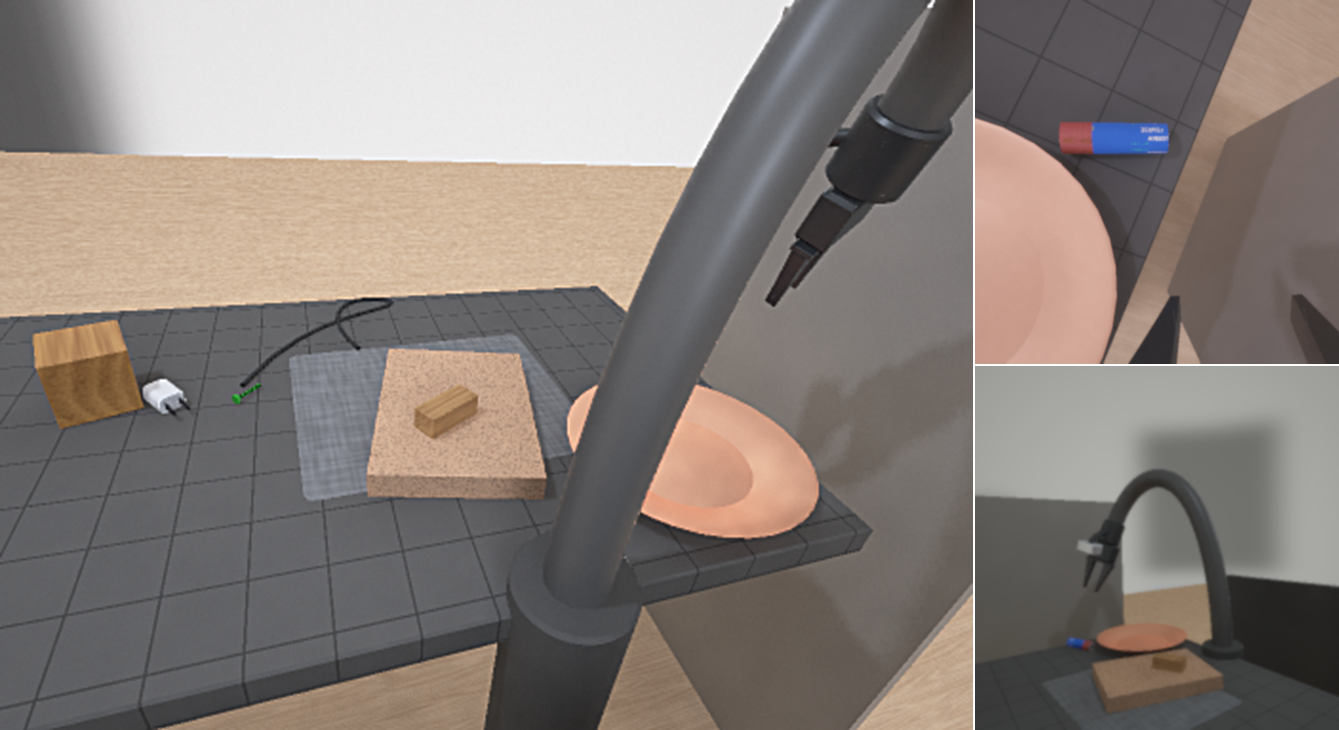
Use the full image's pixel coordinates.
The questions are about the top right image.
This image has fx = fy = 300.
[INFO] the plate separation from fingertips (inches): 6.9
[INFO] the battery separation from fingertips (inches): 5.4
